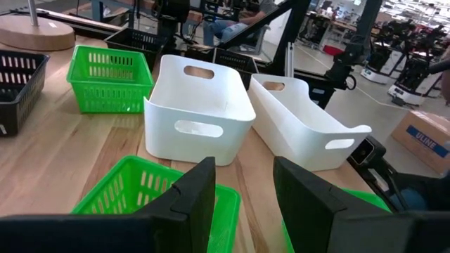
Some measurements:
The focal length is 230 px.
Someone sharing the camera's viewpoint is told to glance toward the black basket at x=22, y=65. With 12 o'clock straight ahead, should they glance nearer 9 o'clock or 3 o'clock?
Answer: 9 o'clock
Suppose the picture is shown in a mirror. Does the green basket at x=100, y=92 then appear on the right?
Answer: Yes
